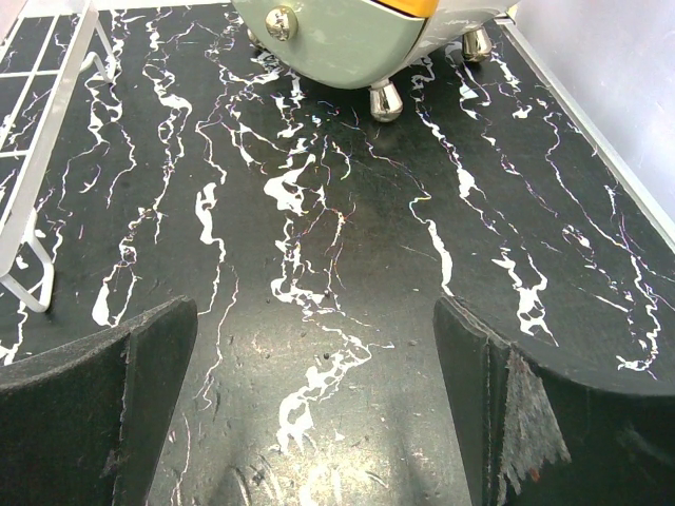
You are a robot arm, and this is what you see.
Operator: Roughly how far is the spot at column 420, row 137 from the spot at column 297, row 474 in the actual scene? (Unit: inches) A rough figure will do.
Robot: 10
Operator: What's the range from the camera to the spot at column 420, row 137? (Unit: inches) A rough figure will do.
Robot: 12
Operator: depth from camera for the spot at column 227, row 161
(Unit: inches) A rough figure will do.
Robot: 12
